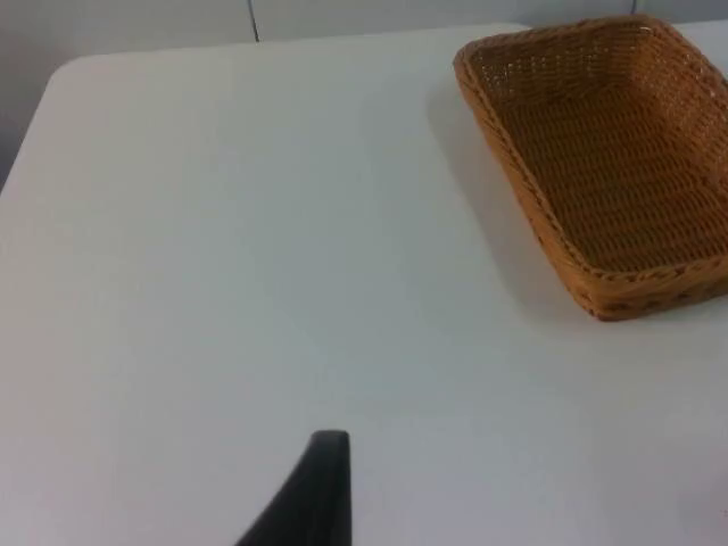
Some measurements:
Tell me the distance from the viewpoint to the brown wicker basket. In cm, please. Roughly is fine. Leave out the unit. 60
